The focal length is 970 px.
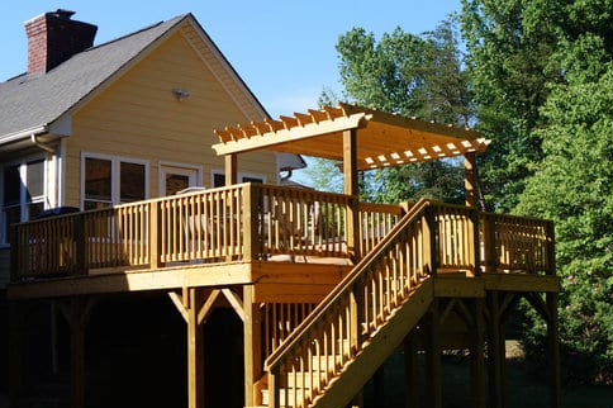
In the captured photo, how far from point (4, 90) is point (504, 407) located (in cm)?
1348

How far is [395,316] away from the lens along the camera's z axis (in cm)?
1165

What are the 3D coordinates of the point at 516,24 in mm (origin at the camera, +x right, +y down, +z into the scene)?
(9282, -7932, 43227)

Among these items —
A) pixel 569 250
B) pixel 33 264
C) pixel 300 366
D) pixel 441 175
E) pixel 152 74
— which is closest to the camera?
pixel 300 366

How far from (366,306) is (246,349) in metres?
1.60

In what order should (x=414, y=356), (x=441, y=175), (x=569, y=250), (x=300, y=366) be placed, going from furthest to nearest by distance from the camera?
(x=441, y=175) → (x=569, y=250) → (x=414, y=356) → (x=300, y=366)

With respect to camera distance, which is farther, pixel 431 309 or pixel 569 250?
pixel 569 250

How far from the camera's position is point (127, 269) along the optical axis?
1426 cm

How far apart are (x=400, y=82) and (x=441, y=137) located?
3798 centimetres

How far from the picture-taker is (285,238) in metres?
12.2

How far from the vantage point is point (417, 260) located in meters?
12.3

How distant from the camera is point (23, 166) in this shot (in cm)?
1885

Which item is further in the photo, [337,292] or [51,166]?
[51,166]

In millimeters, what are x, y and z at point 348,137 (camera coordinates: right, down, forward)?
(565, -884, 12944)

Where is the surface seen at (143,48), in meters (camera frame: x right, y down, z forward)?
(-3.25, -3.10, 19.45)

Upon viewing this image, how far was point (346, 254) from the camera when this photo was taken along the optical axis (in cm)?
1301

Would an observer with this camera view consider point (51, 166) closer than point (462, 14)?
Yes

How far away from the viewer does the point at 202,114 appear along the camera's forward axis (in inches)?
810

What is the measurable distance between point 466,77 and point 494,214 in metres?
33.2

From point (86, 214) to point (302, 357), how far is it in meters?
5.71

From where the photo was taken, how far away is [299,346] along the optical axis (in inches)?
413

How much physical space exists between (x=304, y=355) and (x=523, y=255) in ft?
18.8

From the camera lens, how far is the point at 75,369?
606 inches
